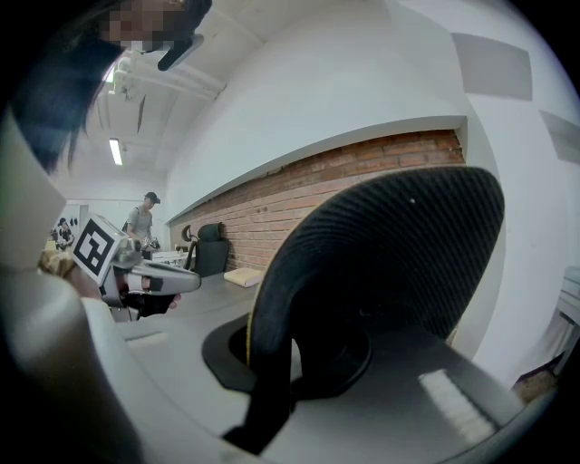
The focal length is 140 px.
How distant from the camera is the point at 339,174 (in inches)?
24.00

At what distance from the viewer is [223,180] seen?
0.97 meters

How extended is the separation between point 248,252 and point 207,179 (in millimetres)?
832

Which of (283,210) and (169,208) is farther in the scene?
(169,208)

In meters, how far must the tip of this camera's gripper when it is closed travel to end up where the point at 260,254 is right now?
0.86

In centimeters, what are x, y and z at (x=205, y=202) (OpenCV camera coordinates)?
(-108.6, -32.4, 151.2)

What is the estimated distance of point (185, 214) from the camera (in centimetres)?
214.0

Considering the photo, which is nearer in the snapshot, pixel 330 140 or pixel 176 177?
pixel 330 140

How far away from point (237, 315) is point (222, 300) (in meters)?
0.16

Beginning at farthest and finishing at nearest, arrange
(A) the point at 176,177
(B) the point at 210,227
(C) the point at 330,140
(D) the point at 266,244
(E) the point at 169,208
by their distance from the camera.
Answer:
1. (E) the point at 169,208
2. (A) the point at 176,177
3. (B) the point at 210,227
4. (D) the point at 266,244
5. (C) the point at 330,140

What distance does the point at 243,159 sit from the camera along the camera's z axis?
2.666 feet

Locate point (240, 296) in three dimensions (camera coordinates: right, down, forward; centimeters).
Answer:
(-24.8, 32.5, 58.7)

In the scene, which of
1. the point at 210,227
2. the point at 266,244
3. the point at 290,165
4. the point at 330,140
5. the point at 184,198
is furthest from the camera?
the point at 184,198

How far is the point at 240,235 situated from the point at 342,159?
2.958 ft

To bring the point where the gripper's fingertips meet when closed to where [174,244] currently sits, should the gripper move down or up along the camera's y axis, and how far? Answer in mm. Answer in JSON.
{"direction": "down", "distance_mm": 368}

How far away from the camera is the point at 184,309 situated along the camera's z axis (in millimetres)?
435

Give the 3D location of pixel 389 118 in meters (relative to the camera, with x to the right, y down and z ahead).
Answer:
(0.345, -0.395, 0.346)

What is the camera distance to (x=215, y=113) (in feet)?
3.86

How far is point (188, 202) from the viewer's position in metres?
1.55

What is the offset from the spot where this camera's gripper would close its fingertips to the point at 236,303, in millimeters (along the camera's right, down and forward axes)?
(-240, 273, 422)

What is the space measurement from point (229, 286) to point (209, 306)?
0.707ft

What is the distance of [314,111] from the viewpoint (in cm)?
50.9

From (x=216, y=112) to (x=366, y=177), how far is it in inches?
68.85

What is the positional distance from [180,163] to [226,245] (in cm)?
230.6

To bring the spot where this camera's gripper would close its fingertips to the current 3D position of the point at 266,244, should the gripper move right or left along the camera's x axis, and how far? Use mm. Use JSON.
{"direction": "left", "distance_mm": 165}

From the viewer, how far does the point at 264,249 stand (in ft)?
3.00
